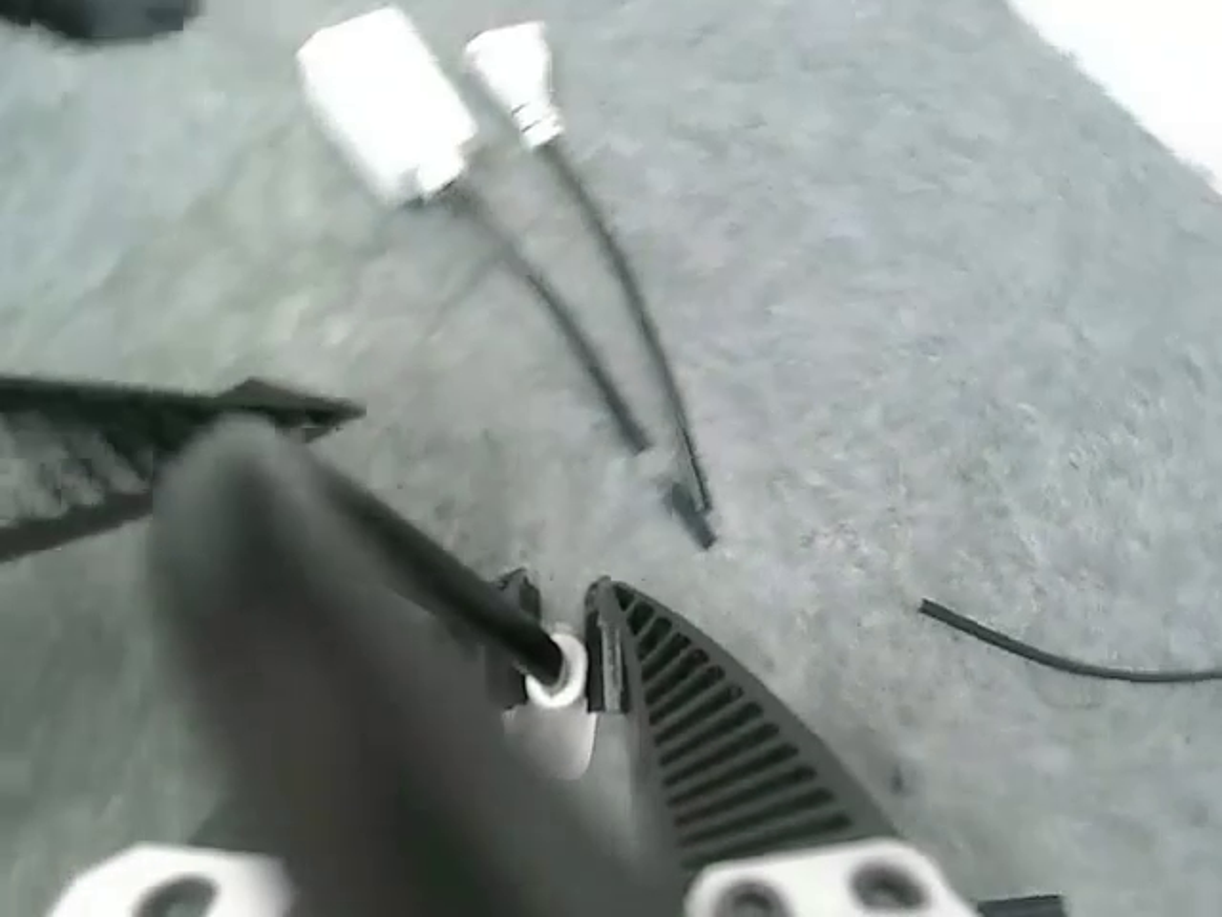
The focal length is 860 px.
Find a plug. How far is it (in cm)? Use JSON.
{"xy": [379, 94], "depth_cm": 24.9}
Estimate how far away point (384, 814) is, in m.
0.074
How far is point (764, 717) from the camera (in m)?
0.097
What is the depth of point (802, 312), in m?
0.287
